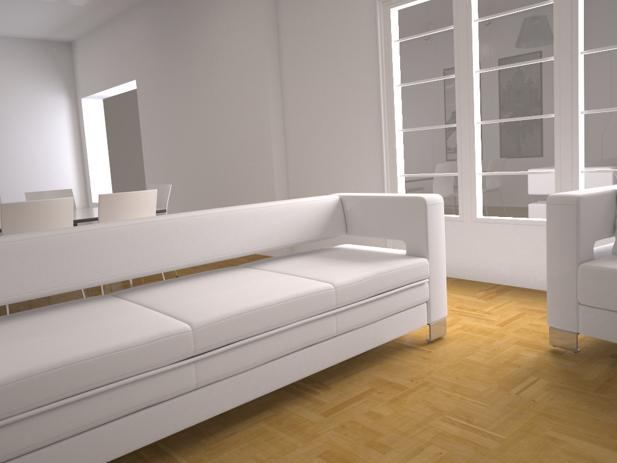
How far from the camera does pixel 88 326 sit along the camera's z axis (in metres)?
1.99

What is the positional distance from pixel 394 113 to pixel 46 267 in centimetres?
345

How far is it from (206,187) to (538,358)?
201 inches

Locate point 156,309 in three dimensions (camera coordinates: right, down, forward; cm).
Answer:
(-62, 37, 220)

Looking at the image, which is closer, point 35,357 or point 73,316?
point 35,357

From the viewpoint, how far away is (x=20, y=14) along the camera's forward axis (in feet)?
26.2

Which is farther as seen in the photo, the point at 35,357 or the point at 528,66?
the point at 528,66

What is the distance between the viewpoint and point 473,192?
172 inches

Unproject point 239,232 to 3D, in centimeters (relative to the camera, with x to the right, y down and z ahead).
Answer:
(-37, 6, 287)

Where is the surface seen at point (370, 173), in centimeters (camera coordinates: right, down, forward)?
(60, -45, 516)

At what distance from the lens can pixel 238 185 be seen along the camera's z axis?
21.3ft

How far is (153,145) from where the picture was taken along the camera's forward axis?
26.2 feet

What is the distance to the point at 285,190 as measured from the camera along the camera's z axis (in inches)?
240

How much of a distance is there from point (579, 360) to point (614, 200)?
86cm

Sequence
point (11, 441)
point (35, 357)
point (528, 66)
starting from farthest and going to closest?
point (528, 66)
point (35, 357)
point (11, 441)

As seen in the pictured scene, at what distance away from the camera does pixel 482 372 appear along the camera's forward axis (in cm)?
263

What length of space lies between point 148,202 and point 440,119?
2.54m

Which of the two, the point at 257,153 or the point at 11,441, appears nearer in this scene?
the point at 11,441

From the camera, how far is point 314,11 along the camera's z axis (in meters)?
5.44

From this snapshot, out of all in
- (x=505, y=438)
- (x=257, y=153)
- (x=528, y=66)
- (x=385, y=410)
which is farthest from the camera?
(x=257, y=153)

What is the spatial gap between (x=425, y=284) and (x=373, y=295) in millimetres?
440

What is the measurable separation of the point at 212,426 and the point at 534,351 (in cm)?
173

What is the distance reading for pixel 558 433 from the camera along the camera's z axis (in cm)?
204
